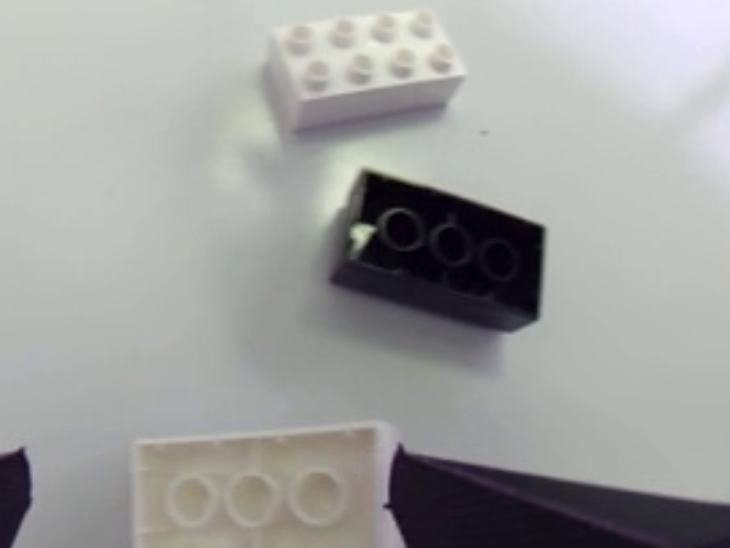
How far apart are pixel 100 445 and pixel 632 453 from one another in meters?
0.180

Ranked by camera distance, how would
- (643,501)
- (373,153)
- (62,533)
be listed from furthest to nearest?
(373,153) > (62,533) > (643,501)

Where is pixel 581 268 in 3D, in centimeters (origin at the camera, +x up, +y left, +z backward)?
(0.3, -8.1, -21.6)

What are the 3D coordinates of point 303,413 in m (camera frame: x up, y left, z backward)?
(-0.040, 0.017, -0.173)

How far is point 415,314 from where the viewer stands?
0.192m

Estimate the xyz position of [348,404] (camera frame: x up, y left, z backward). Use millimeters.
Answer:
(-38, 4, -177)

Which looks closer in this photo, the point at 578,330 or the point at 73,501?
the point at 73,501

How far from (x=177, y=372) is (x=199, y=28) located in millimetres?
126

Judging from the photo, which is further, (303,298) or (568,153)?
(568,153)

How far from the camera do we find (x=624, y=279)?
221 mm

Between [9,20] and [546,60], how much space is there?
219 millimetres

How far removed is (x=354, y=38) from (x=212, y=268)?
9.1 cm

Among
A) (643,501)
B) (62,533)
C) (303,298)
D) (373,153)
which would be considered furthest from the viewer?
(373,153)

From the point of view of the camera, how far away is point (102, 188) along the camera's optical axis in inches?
6.96

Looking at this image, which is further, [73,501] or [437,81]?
[437,81]

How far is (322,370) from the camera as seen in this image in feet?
0.584

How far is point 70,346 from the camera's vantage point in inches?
6.28

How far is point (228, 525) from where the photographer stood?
0.130 meters

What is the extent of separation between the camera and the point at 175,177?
7.25 inches

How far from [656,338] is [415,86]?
0.426ft

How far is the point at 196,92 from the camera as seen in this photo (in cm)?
19.6

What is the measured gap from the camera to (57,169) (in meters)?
0.174

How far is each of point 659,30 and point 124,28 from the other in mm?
267
